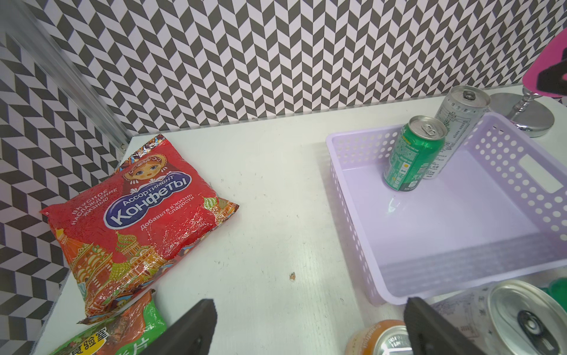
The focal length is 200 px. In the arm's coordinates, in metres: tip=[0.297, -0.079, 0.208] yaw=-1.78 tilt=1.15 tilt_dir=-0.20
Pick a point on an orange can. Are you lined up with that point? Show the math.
Orange can: at (384, 338)
Spot straight below the gripper: (304, 340)
Error right in the image ~ 0.066 m
Error up in the image ~ -0.006 m
Image right, in the arm's axes = (cos(yaw), sin(yaw)) = (cos(-1.78), sin(-1.78)) = (-0.208, -0.978)
Image up, in the arm's axes = (-sin(yaw), cos(yaw)) = (0.978, -0.208)
Move = error right * image right + error up * image up = 0.066 * (-0.208, -0.978) + (-0.006) * (0.978, -0.208) = (-0.020, -0.063) m
Goal = tip + move = (0.297, -0.079) + (-0.020, -0.063) = (0.277, -0.142) m
Length of the move = sqrt((-0.020)**2 + (-0.063)**2) = 0.066 m
Lined up (within 0.02 m)? 0.066 >= 0.02, so no
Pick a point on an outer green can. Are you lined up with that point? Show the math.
Outer green can: at (420, 142)
Spot straight below the gripper: (304, 340)
Error right in the image ~ 0.172 m
Error up in the image ~ 0.214 m
Image right, in the arm's axes = (cos(yaw), sin(yaw)) = (cos(-1.78), sin(-1.78)) = (-0.208, -0.978)
Image up, in the arm's axes = (-sin(yaw), cos(yaw)) = (0.978, -0.208)
Move = error right * image right + error up * image up = 0.172 * (-0.208, -0.978) + 0.214 * (0.978, -0.208) = (0.174, -0.213) m
Goal = tip + move = (0.297, -0.079) + (0.174, -0.213) = (0.471, -0.292) m
Length of the move = sqrt(0.174**2 + (-0.213)**2) = 0.275 m
Lined up (within 0.02 m)? 0.275 >= 0.02, so no
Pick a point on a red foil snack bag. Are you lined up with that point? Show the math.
Red foil snack bag: at (133, 223)
Spot straight below the gripper: (304, 340)
Error right in the image ~ -0.261 m
Error up in the image ~ 0.133 m
Image right, in the arm's axes = (cos(yaw), sin(yaw)) = (cos(-1.78), sin(-1.78)) = (-0.208, -0.978)
Image up, in the arm's axes = (-sin(yaw), cos(yaw)) = (0.978, -0.208)
Move = error right * image right + error up * image up = -0.261 * (-0.208, -0.978) + 0.133 * (0.978, -0.208) = (0.184, 0.228) m
Goal = tip + move = (0.297, -0.079) + (0.184, 0.228) = (0.481, 0.149) m
Length of the move = sqrt(0.184**2 + 0.228**2) = 0.293 m
Lined up (within 0.02 m)? 0.293 >= 0.02, so no
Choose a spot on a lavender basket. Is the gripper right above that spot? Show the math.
Lavender basket: at (477, 228)
Spot straight below the gripper: (304, 340)
Error right in the image ~ 0.291 m
Error up in the image ~ 0.143 m
Image right, in the arm's axes = (cos(yaw), sin(yaw)) = (cos(-1.78), sin(-1.78)) = (-0.208, -0.978)
Image up, in the arm's axes = (-sin(yaw), cos(yaw)) = (0.978, -0.208)
Move = error right * image right + error up * image up = 0.291 * (-0.208, -0.978) + 0.143 * (0.978, -0.208) = (0.079, -0.314) m
Goal = tip + move = (0.297, -0.079) + (0.079, -0.314) = (0.376, -0.393) m
Length of the move = sqrt(0.079**2 + (-0.314)**2) = 0.324 m
Lined up (within 0.02 m)? 0.324 >= 0.02, so no
